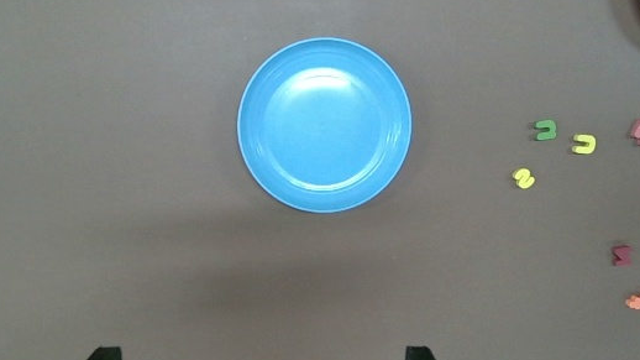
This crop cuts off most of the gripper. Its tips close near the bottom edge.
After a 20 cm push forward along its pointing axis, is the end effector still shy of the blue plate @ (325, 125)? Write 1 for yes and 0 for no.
1
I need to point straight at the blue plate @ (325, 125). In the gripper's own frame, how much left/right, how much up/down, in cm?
4.5 cm right / 8.6 cm up
